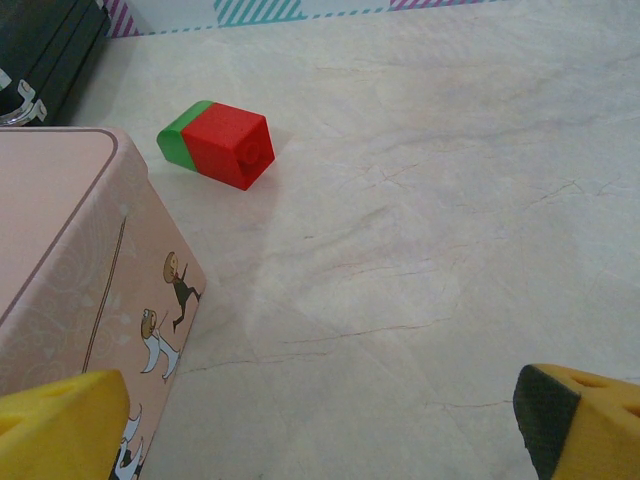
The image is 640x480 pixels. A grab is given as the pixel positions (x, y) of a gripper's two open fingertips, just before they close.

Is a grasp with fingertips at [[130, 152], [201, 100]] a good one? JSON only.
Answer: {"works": false, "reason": "misses"}

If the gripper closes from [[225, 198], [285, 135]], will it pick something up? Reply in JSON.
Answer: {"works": true}

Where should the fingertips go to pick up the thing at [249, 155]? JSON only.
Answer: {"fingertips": [[190, 196], [272, 122]]}

